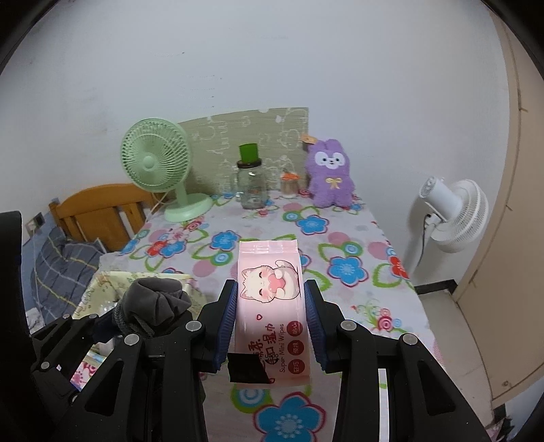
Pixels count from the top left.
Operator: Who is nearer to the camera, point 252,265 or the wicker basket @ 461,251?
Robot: I don't see a wicker basket.
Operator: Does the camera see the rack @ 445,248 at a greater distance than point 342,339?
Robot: I don't see a rack.
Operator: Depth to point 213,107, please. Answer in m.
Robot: roughly 0.573m
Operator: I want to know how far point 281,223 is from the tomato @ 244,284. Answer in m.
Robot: I'd need a view that shows the tomato, and this one doesn't.
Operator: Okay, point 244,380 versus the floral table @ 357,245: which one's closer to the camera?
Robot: point 244,380
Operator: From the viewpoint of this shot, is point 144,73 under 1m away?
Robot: yes
